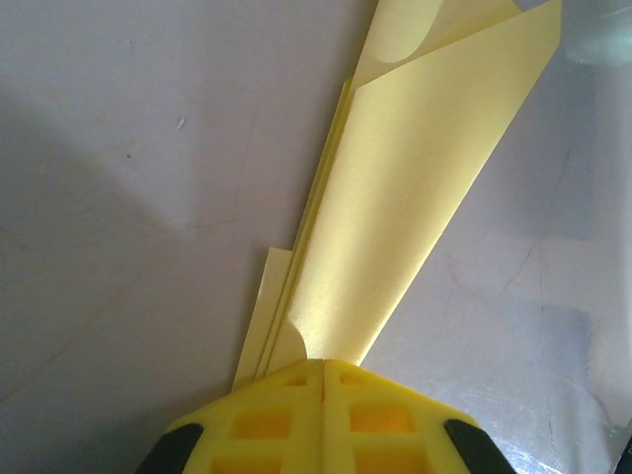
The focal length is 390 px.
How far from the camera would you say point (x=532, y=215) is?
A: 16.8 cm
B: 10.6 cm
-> A
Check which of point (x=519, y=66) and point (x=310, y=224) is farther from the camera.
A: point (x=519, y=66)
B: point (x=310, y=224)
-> A
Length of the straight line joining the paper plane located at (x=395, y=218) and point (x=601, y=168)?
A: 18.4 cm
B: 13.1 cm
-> A
